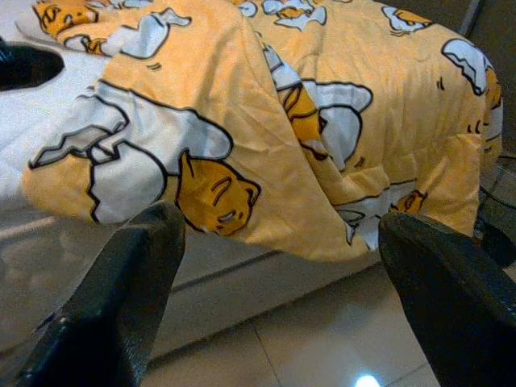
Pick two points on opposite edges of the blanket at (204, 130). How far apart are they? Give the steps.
Real size ≈ 81.8 cm
Edges: (34, 130), (500, 130)
Apparent size = 500 - 34 = 466 px
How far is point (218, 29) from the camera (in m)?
0.487
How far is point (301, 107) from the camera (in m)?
0.453
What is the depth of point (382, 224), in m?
0.102
